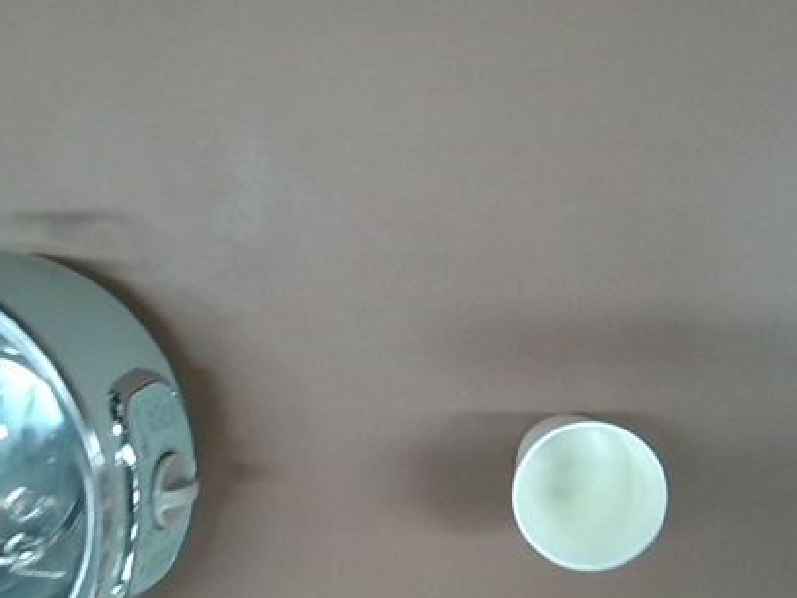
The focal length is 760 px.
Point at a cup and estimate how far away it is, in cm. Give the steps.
Location: (589, 480)
Edge pixels: (513, 480), (666, 510)
Apparent size = sqrt((666 - 513)**2 + (510 - 480)**2) = 156 px
True size ~ 7.7 cm
Depth = focal length * true size / apparent size = 760 * 7.7 / 156 = 37.5 cm
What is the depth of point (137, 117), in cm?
46.5
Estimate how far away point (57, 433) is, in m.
0.435
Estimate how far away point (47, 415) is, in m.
0.438
